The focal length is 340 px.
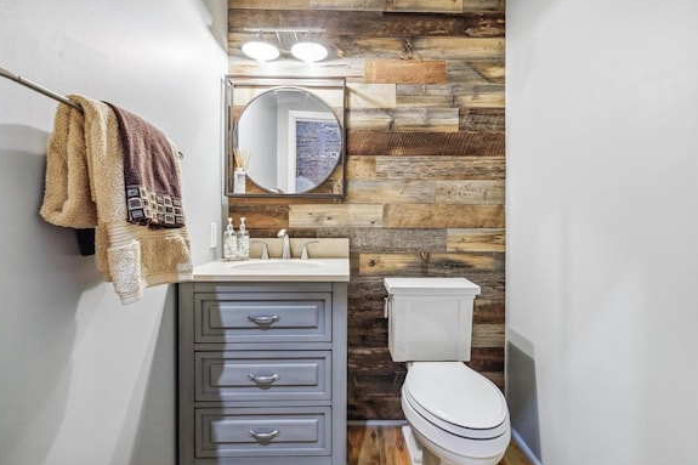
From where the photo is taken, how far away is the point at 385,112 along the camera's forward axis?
1.95 metres

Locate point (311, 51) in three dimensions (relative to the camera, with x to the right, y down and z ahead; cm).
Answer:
(-21, -100, 191)

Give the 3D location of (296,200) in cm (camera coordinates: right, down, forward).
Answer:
(-30, -18, 197)

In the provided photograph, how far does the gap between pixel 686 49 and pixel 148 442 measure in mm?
1988

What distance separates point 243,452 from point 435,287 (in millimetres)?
1050

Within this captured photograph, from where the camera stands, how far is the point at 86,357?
915mm

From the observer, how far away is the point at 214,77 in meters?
1.79

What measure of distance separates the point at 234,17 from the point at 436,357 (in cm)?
211

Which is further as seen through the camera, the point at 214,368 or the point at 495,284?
the point at 495,284

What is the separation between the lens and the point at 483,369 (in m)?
1.95

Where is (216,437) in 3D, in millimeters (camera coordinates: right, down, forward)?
(-521, 809, 1376)

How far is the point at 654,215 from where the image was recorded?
0.94 metres

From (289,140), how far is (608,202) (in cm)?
152

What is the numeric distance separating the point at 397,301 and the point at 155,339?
3.27 ft

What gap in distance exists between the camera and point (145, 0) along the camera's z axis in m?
1.16

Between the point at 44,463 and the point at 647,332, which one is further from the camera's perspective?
the point at 647,332

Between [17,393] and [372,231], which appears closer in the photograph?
[17,393]

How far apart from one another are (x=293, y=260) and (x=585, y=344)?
4.44ft

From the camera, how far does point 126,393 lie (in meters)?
1.09

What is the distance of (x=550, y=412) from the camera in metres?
1.46

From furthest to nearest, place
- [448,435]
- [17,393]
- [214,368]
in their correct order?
[214,368] → [448,435] → [17,393]

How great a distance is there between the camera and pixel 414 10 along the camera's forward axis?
1.94 metres

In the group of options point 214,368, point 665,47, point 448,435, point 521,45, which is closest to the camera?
point 665,47
